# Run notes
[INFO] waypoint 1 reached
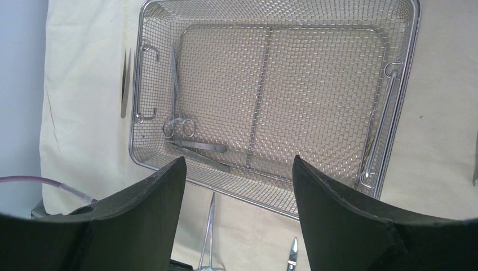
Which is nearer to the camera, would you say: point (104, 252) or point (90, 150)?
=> Point (104, 252).
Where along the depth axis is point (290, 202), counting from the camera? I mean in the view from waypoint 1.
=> 0.319 m.
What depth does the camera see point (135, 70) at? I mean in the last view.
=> 0.371 m.
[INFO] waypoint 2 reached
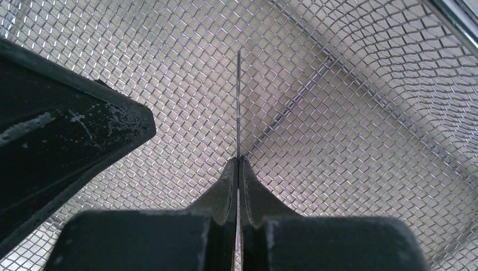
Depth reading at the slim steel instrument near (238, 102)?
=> 0.148 m.
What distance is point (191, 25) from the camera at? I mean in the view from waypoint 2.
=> 0.139 m.
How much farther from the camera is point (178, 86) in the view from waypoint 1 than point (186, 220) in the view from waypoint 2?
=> 0.386 m.
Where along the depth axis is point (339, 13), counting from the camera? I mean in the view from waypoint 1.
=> 0.303 m.
